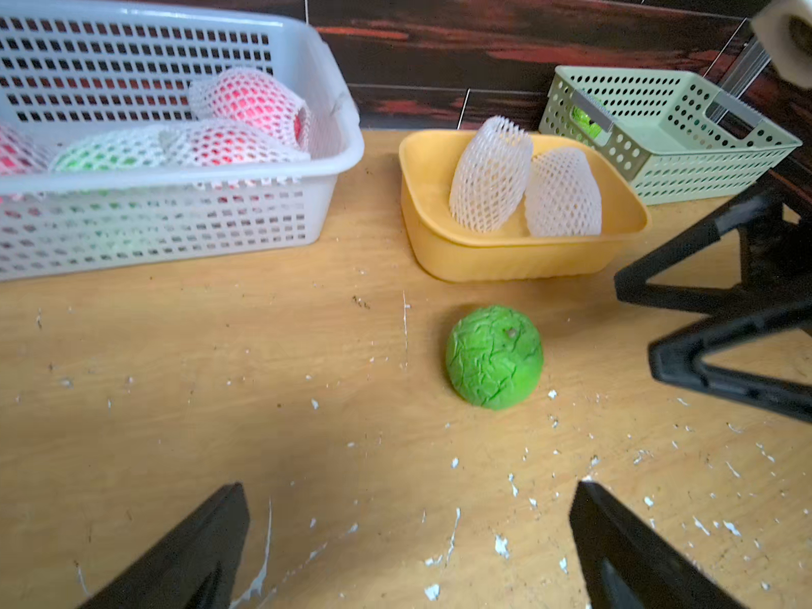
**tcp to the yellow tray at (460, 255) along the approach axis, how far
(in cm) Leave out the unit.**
21.9

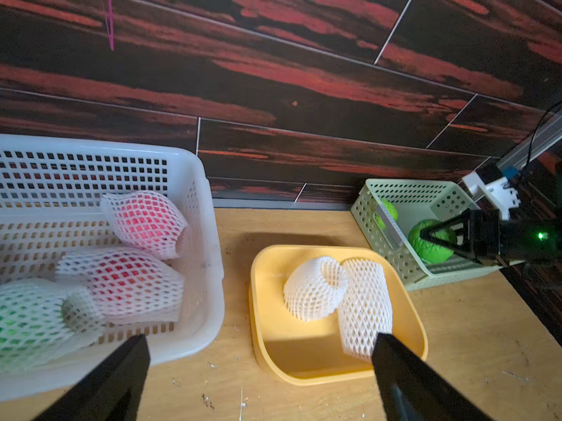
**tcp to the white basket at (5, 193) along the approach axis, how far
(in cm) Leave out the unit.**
22.5

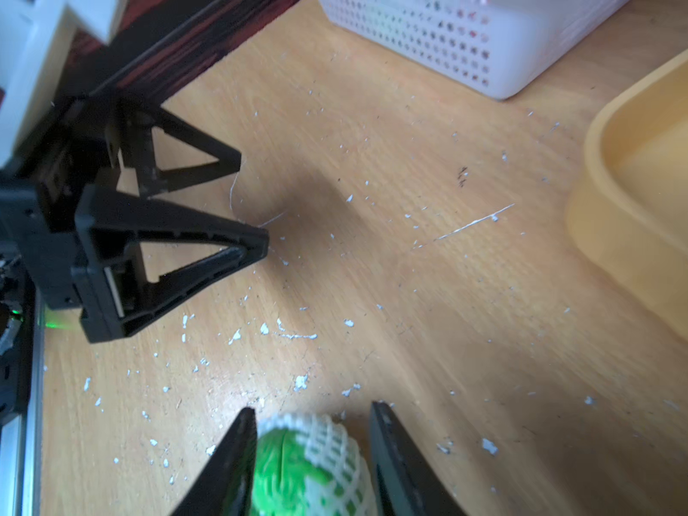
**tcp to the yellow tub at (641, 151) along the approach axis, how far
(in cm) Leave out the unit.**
13.9

